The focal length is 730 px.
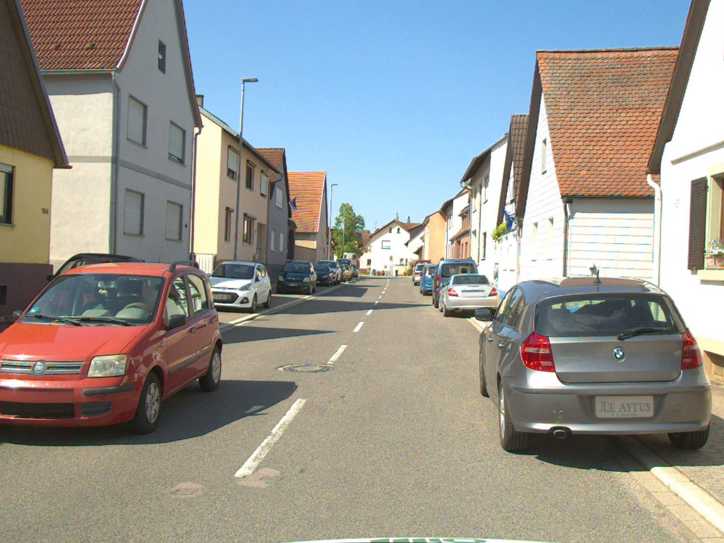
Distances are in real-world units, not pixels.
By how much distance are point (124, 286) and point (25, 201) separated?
9861 mm

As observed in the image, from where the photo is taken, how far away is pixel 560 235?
2002cm

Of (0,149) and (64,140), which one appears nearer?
(0,149)

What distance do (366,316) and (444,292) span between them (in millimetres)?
2516

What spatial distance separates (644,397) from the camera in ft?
18.0

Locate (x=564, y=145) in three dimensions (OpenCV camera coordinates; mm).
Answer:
(5618, -3352, 20109)

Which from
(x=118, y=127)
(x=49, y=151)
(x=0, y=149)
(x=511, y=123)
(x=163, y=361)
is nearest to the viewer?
(x=163, y=361)

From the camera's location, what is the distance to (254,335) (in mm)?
16299

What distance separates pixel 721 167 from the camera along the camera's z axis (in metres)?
10.0

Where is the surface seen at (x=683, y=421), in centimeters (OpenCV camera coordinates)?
(245, 109, 548)

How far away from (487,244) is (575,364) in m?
32.0

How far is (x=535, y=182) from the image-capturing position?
2437 cm

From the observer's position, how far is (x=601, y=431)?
551 centimetres

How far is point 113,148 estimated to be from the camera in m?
21.4

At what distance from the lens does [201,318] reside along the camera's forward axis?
7.97 m

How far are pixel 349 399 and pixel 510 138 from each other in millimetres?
24090

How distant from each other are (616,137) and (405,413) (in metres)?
14.6

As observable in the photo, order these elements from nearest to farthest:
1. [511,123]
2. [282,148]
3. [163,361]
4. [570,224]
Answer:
[163,361]
[570,224]
[511,123]
[282,148]

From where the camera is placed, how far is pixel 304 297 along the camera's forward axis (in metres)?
33.7

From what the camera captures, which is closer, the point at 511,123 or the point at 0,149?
the point at 0,149

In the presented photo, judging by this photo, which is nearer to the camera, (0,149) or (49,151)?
(0,149)

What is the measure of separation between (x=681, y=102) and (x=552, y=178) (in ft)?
33.0

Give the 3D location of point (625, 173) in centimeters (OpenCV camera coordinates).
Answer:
(695, -247, 1899)
